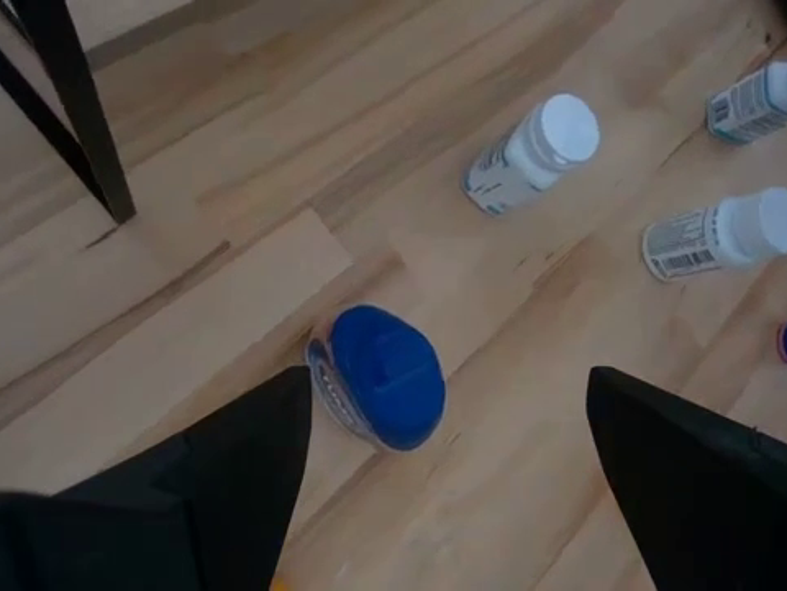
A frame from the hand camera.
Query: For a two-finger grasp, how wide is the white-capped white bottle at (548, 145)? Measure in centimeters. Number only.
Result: 3.9
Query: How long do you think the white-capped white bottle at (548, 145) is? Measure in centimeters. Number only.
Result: 8.9
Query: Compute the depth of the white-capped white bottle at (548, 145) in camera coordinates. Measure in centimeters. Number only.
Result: 28.5
